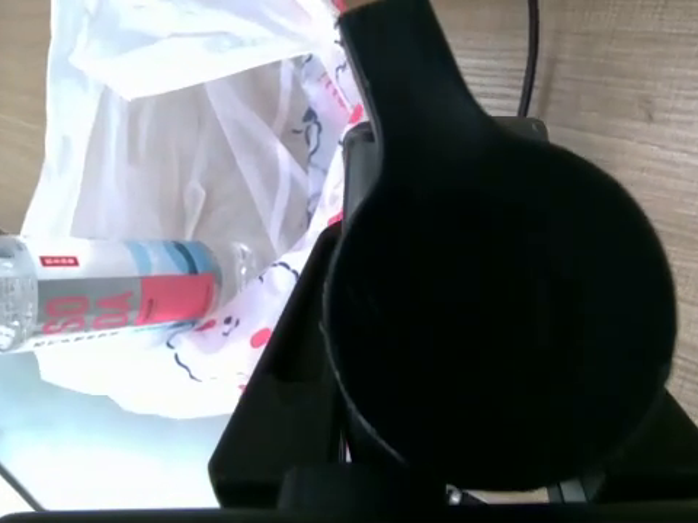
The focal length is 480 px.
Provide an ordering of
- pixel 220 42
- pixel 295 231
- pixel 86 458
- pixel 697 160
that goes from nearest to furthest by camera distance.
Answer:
1. pixel 697 160
2. pixel 220 42
3. pixel 295 231
4. pixel 86 458

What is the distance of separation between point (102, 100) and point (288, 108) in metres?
0.133

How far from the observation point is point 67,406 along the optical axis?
1.928m

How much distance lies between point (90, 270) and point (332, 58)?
16.1 centimetres

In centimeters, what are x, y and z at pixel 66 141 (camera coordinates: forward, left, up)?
(34.8, 19.8, 8.5)

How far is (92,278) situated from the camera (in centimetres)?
24.9

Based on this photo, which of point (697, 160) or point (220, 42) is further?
point (220, 42)

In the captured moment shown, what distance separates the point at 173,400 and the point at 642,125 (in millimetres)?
309

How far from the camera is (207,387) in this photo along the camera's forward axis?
0.288 m

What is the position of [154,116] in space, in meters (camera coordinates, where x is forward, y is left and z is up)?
(0.365, 0.144, 0.108)

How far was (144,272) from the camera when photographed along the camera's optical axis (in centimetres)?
27.3

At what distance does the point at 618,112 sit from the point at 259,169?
0.229 m

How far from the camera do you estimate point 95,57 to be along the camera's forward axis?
0.848 ft

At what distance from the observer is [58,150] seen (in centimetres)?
35.1

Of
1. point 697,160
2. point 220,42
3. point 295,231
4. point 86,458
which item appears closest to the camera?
point 697,160

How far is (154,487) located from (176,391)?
5.055 ft

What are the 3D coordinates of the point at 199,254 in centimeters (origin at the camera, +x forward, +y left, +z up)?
(31.1, 9.4, 0.4)

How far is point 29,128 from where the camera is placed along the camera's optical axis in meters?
0.548

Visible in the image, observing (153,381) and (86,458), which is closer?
(153,381)

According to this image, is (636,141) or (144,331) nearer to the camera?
(636,141)

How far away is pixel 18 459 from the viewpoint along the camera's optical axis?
211.9 centimetres

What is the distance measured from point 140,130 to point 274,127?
10.7 cm

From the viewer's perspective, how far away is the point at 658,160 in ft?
0.691
